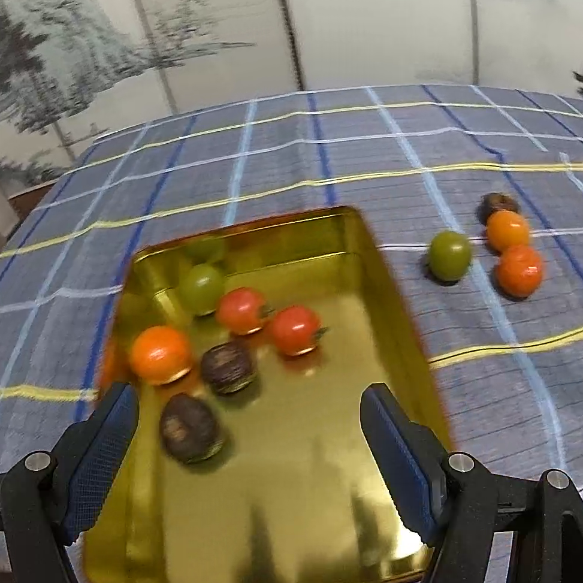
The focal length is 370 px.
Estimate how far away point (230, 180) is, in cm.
41.3
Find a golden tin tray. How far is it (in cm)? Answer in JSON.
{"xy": [276, 543], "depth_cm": 15.9}
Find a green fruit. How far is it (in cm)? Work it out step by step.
Position in the image: (202, 288)
Edges: (185, 301), (223, 276)
Apparent size = √((223 − 185)² + (301 − 276)²) = 45 px
Real size ≈ 3.3 cm
Depth = focal length × real size ÷ apparent size = 370 × 3.3 ÷ 45 = 27.1 cm
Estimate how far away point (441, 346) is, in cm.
21.4
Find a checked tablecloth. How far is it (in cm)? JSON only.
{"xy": [276, 164], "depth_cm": 41.5}
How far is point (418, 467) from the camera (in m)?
0.072
